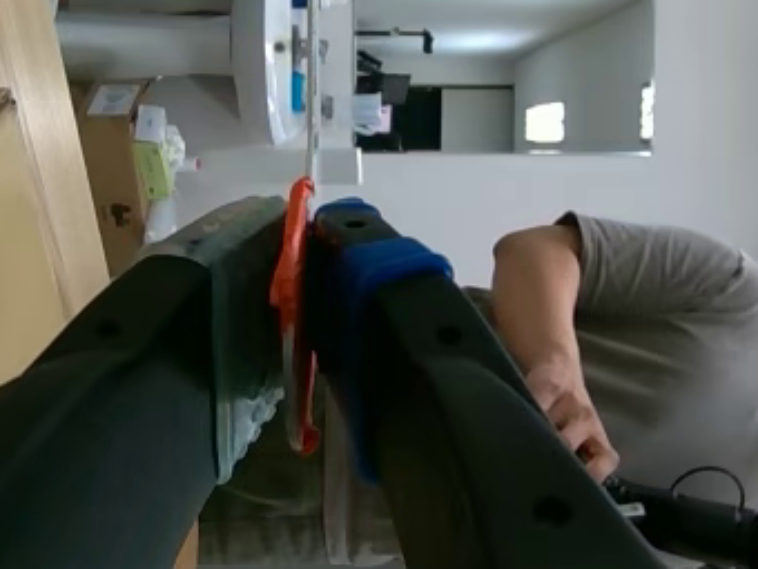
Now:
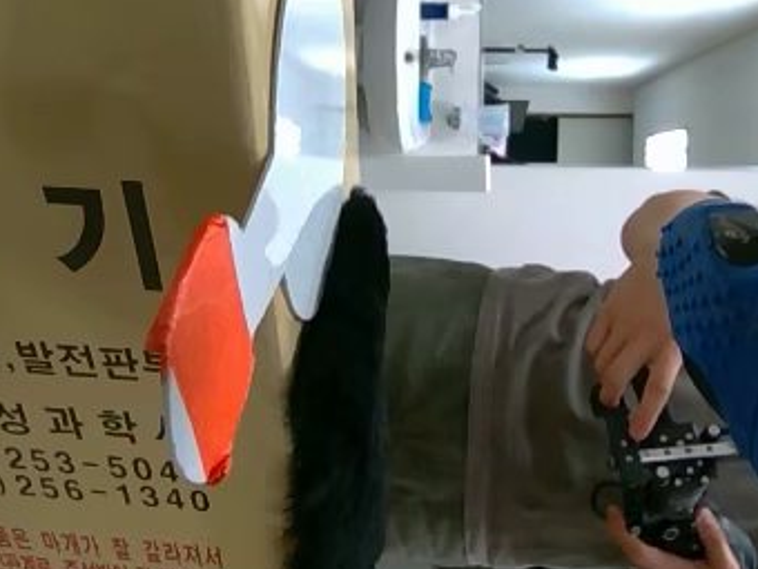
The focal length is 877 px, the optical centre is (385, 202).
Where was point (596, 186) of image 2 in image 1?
[471, 174]
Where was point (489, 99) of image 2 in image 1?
[363, 85]
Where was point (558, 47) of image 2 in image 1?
[433, 30]
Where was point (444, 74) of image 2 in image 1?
[317, 64]
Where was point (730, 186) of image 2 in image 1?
[593, 171]
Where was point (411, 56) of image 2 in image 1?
[282, 46]
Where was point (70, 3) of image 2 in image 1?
out of view
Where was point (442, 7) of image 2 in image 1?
out of view
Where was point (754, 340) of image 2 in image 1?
on the gripper
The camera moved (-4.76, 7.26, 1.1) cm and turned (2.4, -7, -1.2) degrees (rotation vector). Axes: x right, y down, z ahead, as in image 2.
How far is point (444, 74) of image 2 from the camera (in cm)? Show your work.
Same point in image 1: (317, 64)
Lens distortion: small
With the camera's turn undone = (317, 64) rotated by (-2.4, 7, 1.2) degrees = (427, 101)
Parallax in y = 101 − 74 = 27 px
Pixels from centre = 101 − 202 = -101 px
Depth = (focal length × move down − pixels from centre × move ahead) ÷ parallax = (877 × 7.26 − (-101) × 1.1) ÷ 27 = (6367.02 − (-111.1)) ÷ 27 = 6478.12 ÷ 27 = 239.9 cm
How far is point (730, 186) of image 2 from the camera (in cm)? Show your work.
Same point in image 1: (593, 171)
Lens distortion: small
With the camera's turn undone = (593, 171) rotated by (-2.4, 7, 1.2) degrees = (710, 213)
Parallax in y = 213 − 186 = 27 px
Pixels from centre = 213 − 202 = 11 px
Depth = (focal length × move down − pixels from centre × move ahead) ÷ parallax = (877 × 7.26 − 11 × 1.1) ÷ 27 = (6367.02 − 12.1) ÷ 27 = 6354.92 ÷ 27 = 235.4 cm
